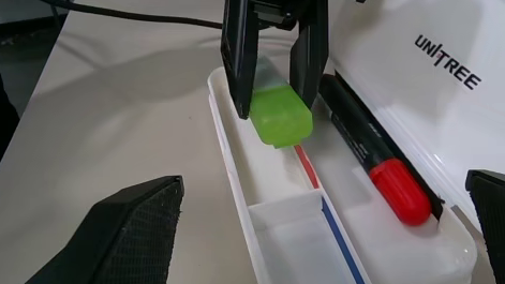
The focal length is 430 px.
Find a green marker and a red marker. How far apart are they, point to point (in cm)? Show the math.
Green marker: pixel (281, 117), depth ≈ 21.6 cm
Red marker: pixel (407, 199), depth ≈ 19.5 cm
Difference in the image plane ≈ 7.1 cm
Depth difference = 21.6 - 19.5 = 2.1 cm
Total distance = sqrt(difference in the image plane^2 + depth difference^2) = sqrt(7.1^2 + 2.1^2) = 7.4 cm
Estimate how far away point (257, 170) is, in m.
0.233
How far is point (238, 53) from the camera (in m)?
0.216
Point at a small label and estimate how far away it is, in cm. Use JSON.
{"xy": [443, 60], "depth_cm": 21.3}
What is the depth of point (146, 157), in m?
0.253
